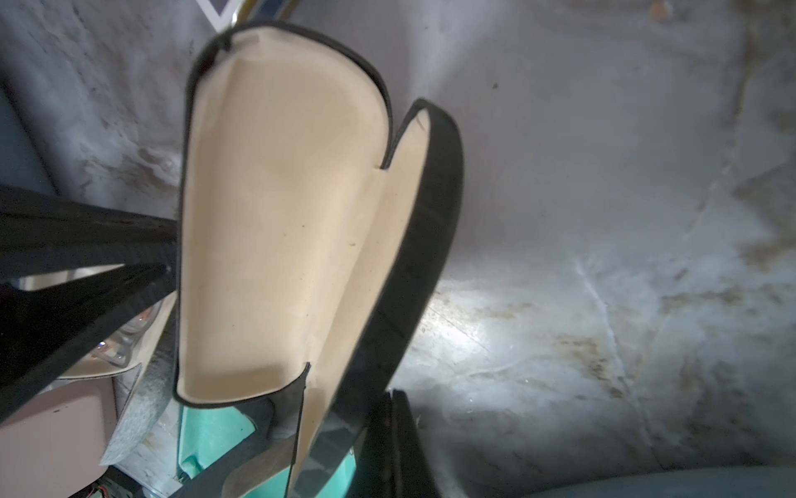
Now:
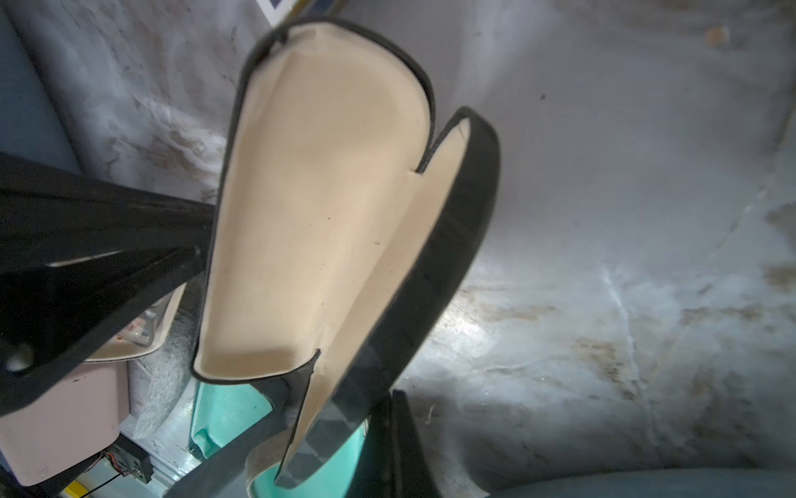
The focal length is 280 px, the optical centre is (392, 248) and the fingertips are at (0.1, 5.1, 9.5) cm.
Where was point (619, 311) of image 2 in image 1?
[596, 303]
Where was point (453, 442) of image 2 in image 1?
[443, 455]
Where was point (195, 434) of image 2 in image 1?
[183, 461]
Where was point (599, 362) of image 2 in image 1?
[582, 359]
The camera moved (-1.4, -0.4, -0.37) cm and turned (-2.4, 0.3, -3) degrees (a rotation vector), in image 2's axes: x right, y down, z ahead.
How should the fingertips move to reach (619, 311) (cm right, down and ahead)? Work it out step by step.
In image 1: (596, 303)
Lens distortion: small
With the camera's turn undone = (596, 303) rotated by (2.4, -0.3, 3) degrees = (589, 301)
Shift in x = 589 - 619 = -30 px
Pixels from centre = 589 - 392 = 197 px
Depth = (focal length * move right - pixels from centre * move ahead) / shift = (280 * (-1.4) - 197 * (-0.37)) / (-30) = (-392 - (-72.89)) / (-30) = -319.11 / (-30) = 10.6 cm
Right of the camera ~ 8.6 cm
Down from the camera ~ 2.2 cm
From the fingertips = (right, down, depth) - fingertips = (8.6, 2.2, 10.6) - (0.1, 5.1, 9.5) = (8.5, -2.9, 1.1) cm
Between the fingers? no
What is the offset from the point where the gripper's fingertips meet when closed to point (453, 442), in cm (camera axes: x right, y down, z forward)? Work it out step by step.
In image 1: (443, 455)
Lens distortion: small
With the camera's turn undone = (443, 455) rotated by (2.4, -0.3, 3) degrees = (430, 439)
Shift in x = 430 - 453 = -23 px
Pixels from centre = 430 - 392 = 38 px
Depth = (focal length * move right - pixels from centre * move ahead) / shift = (280 * (-1.4) - 38 * (-0.37)) / (-23) = (-392 - (-14.06)) / (-23) = -377.94 / (-23) = 16.4 cm
Right of the camera ~ 3.6 cm
Down from the camera ~ 10.6 cm
From the fingertips = (right, down, depth) - fingertips = (3.6, 10.6, 16.4) - (0.1, 5.1, 9.5) = (3.5, 5.5, 6.9) cm
Between the fingers? no
